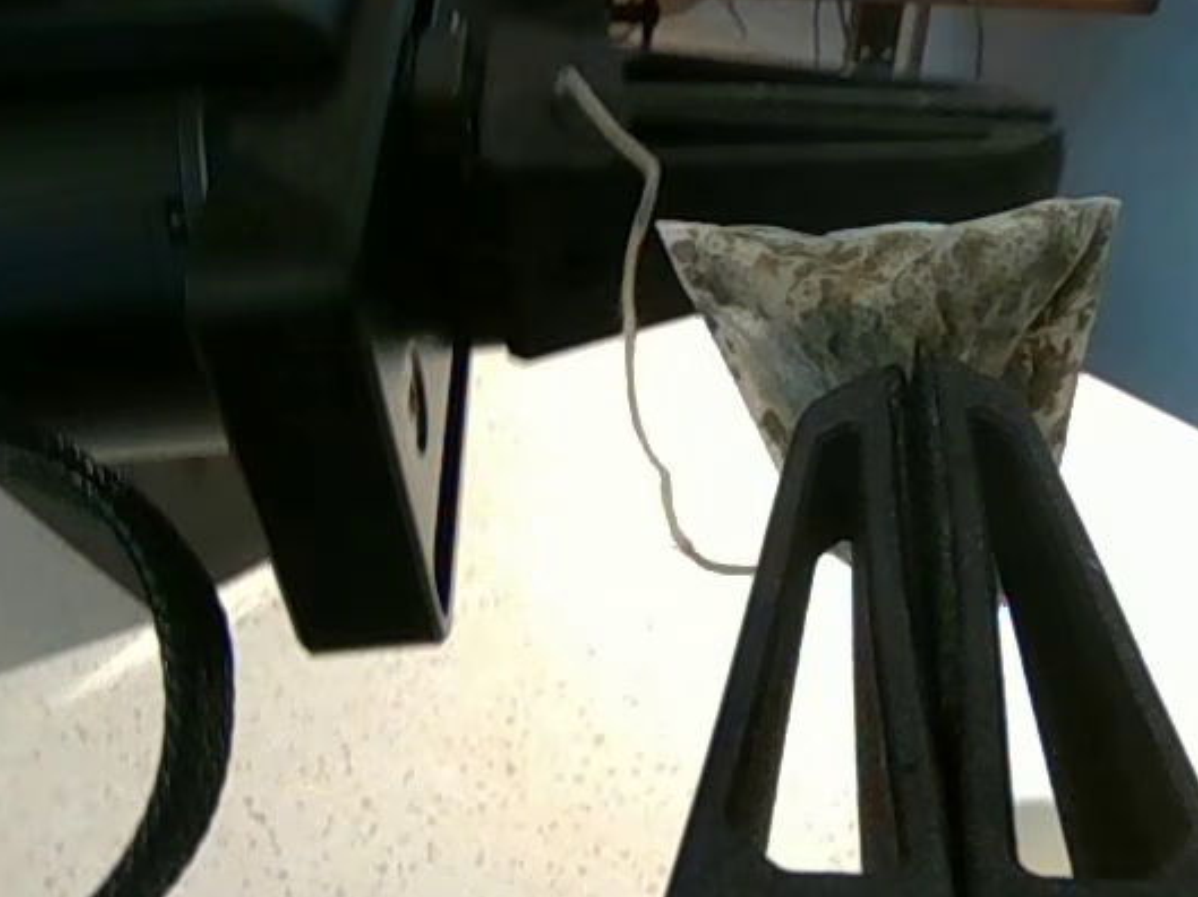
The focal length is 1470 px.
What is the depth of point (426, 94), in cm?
18.0
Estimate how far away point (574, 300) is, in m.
0.19
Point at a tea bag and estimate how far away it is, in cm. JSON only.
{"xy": [900, 302], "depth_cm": 13.2}
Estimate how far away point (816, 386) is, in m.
0.14
